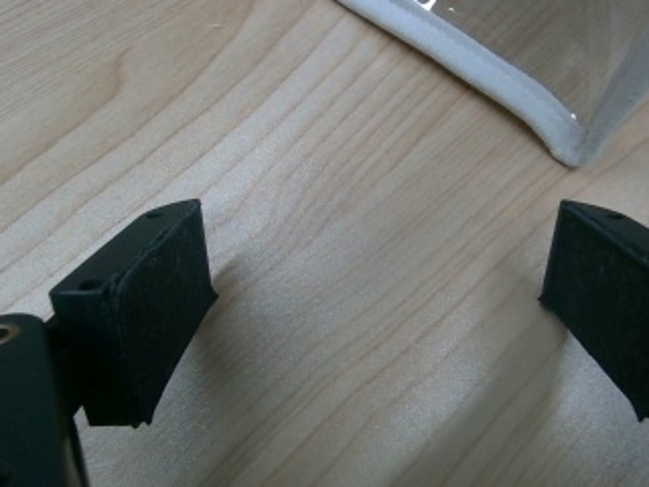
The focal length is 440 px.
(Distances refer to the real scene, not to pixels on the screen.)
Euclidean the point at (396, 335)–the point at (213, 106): 8.5cm
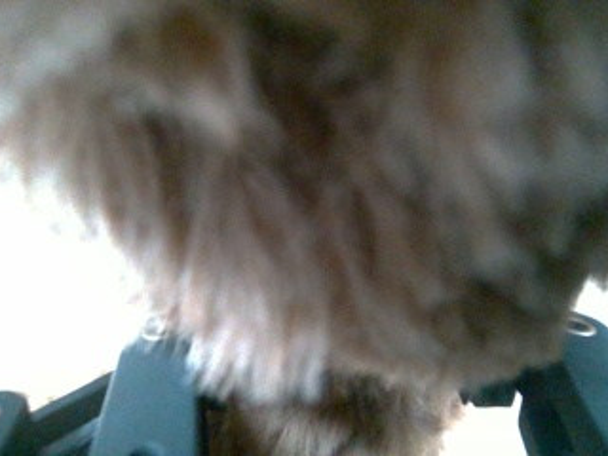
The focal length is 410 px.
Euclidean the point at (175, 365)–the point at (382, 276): 3.5cm
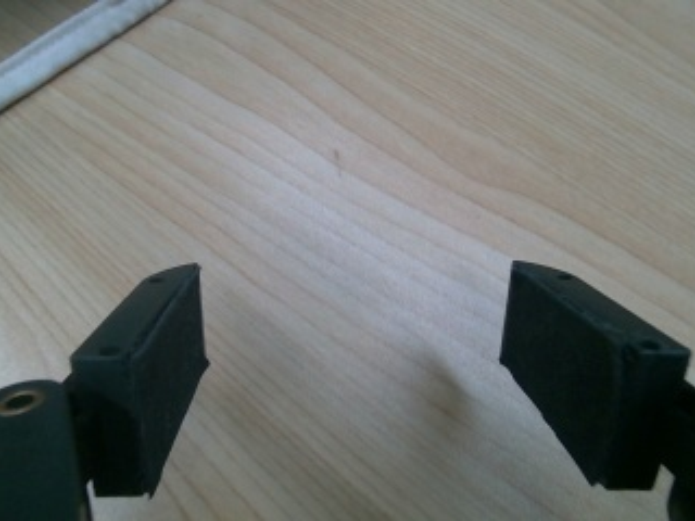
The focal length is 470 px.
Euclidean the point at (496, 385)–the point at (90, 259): 11.2cm
